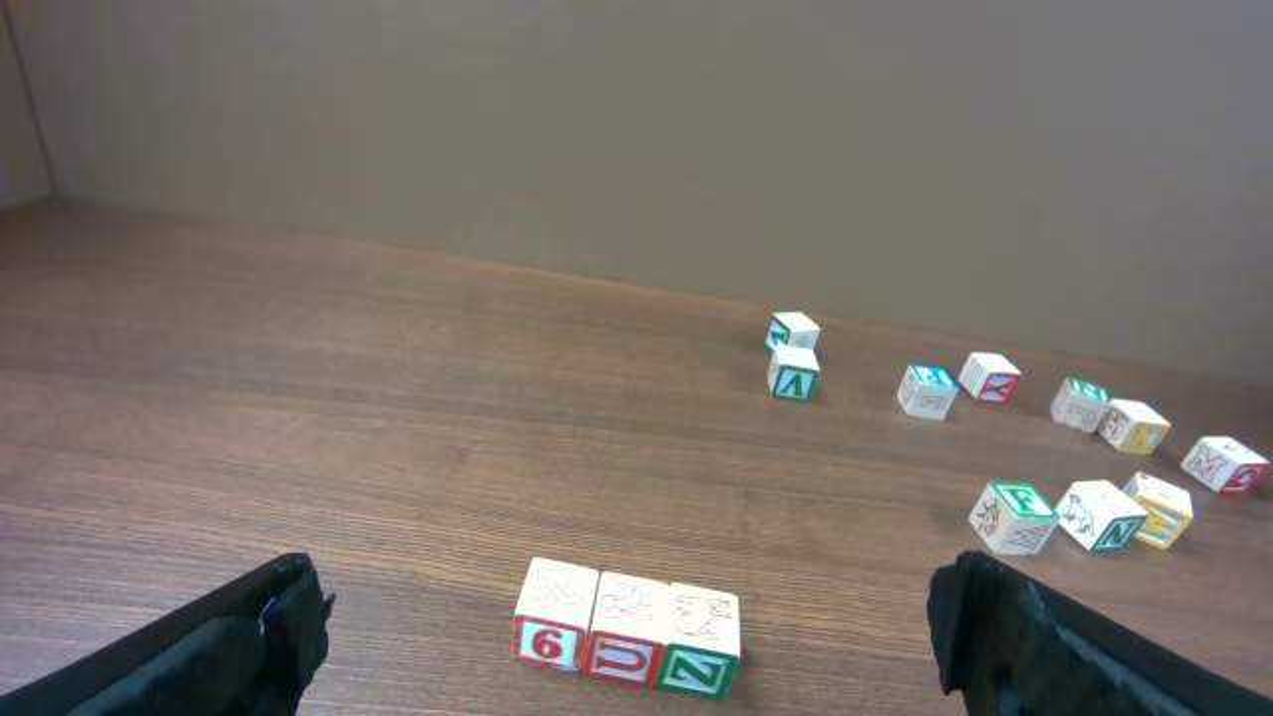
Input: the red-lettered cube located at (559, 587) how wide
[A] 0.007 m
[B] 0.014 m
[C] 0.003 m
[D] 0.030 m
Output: D
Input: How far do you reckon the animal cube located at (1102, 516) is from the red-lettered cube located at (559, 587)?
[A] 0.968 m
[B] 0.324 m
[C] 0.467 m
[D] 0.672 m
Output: B
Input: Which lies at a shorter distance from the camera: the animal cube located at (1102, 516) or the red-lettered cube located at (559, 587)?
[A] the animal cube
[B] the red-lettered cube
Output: B
